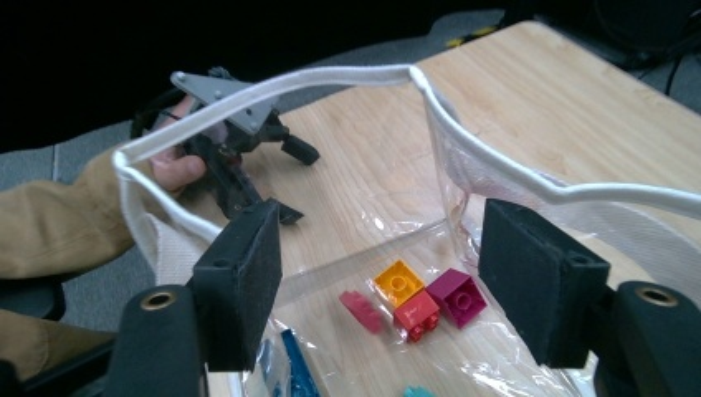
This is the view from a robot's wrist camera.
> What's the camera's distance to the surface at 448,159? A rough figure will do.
193 mm
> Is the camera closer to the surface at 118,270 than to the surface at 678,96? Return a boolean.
True
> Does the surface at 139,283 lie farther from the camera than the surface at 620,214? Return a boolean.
True
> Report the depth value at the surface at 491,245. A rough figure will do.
96 mm
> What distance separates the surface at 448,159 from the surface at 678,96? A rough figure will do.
1629 mm
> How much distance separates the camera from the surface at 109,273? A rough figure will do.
1099 mm
